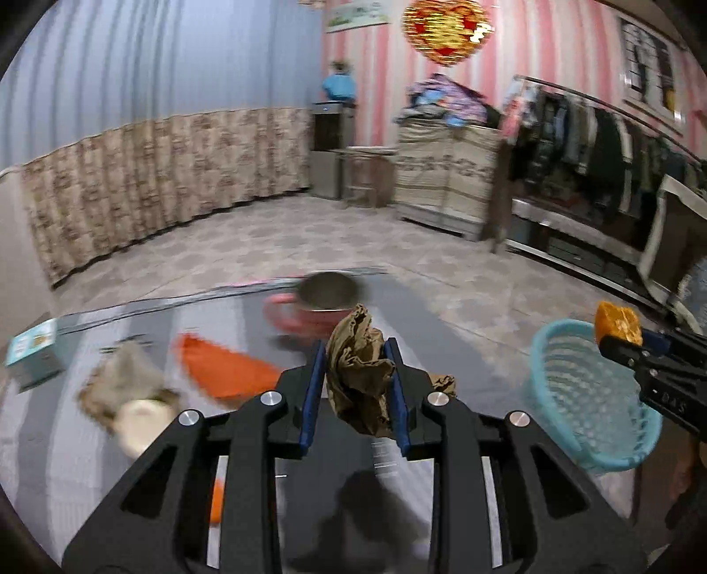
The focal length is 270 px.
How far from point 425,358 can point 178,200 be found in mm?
2349

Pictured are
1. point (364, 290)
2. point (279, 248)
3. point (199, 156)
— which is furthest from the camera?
point (199, 156)

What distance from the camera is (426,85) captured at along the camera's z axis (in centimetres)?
165.7

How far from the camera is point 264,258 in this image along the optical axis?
1541 millimetres

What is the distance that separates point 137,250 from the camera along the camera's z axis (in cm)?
160.2

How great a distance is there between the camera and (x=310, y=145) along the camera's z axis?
2656 mm

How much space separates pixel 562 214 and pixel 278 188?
2.613 meters

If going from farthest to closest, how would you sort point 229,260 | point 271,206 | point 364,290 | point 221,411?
point 271,206 → point 229,260 → point 364,290 → point 221,411

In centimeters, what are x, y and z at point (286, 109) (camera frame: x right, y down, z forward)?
(-67.5, -172.8, 231.2)

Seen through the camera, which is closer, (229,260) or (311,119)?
(229,260)

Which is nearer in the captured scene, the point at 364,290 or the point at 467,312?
the point at 364,290

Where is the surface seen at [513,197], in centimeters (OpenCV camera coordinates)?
(117.6, -61.2, 168.9)

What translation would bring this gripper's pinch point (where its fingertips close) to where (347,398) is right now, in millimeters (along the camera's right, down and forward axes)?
(-2, 13, -27)

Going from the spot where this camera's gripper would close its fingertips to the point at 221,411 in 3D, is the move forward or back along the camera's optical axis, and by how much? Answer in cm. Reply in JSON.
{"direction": "forward", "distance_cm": 8.0}

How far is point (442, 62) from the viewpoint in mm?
1752

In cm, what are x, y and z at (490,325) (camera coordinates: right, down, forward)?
(60.5, 19.7, 108.5)

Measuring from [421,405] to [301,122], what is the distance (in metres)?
3.030

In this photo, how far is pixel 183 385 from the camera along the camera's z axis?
22.6 centimetres

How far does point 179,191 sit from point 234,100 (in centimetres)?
94.8

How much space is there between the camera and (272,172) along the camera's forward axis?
2.548 meters

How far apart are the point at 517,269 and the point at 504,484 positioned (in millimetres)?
1843

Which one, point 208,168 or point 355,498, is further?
point 208,168

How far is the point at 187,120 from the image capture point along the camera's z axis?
163.3cm

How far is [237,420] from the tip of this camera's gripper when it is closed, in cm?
7.4

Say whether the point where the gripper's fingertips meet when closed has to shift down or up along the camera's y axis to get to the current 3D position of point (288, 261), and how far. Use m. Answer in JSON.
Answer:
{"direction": "up", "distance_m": 0.145}

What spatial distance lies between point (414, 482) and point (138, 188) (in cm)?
232.8

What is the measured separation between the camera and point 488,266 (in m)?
1.567
